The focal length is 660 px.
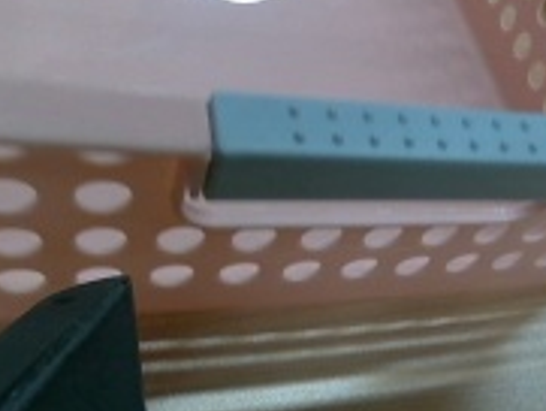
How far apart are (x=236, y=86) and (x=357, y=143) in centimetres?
12.8

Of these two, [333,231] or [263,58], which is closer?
[333,231]

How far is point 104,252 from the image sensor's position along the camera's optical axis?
0.135 metres

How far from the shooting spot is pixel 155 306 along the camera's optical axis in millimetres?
162

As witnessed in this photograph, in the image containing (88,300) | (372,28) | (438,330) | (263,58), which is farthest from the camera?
(372,28)

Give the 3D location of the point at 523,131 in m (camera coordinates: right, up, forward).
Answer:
(0.043, 0.013, 0.109)

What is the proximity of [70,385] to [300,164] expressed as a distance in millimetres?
42

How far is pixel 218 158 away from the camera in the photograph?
93mm

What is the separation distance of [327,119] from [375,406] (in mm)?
93

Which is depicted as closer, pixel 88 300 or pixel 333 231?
pixel 88 300

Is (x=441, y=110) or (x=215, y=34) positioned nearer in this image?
(x=441, y=110)

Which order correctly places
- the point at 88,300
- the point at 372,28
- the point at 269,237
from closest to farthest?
the point at 88,300 < the point at 269,237 < the point at 372,28

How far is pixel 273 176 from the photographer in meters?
0.098

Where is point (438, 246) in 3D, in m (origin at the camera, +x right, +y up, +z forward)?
(0.041, -0.010, 0.156)

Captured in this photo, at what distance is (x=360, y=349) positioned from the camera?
0.173m

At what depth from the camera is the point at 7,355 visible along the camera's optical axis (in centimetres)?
7.6

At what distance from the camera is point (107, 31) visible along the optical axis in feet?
0.725

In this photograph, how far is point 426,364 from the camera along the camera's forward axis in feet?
0.572

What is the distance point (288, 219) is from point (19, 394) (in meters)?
0.071

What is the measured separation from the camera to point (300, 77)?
229 millimetres

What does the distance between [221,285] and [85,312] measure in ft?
0.235

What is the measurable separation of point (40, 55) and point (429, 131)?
0.472 ft

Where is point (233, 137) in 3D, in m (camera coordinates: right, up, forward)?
(-0.005, 0.009, 0.093)
